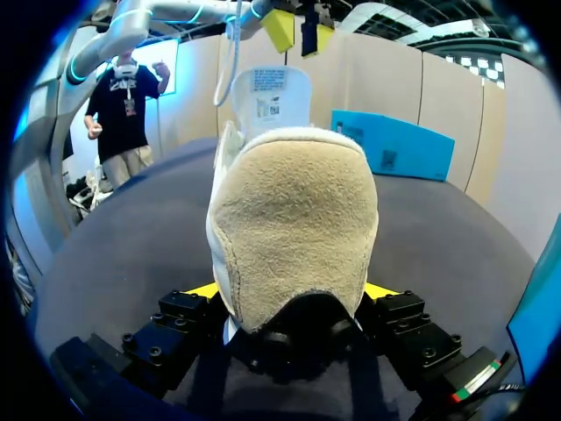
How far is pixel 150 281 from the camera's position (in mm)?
126

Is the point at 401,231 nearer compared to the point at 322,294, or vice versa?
the point at 322,294

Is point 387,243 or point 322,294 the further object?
point 387,243

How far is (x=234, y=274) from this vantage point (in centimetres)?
6.6

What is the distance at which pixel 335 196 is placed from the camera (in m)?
0.064

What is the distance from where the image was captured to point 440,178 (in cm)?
42.2

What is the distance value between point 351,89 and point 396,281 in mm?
1919

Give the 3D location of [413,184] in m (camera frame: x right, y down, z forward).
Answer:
(0.288, -0.074, 0.369)

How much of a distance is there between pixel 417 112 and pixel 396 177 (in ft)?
5.838

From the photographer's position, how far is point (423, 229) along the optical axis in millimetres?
216

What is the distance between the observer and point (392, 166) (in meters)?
0.389

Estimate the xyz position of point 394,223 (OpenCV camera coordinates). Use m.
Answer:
(0.141, 0.010, 0.228)

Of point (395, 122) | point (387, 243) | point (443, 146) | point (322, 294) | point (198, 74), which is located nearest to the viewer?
point (322, 294)

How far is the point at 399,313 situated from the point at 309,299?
1.66 inches

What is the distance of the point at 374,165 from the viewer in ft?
1.286

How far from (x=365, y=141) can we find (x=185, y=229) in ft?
1.418

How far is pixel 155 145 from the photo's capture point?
5.024 feet
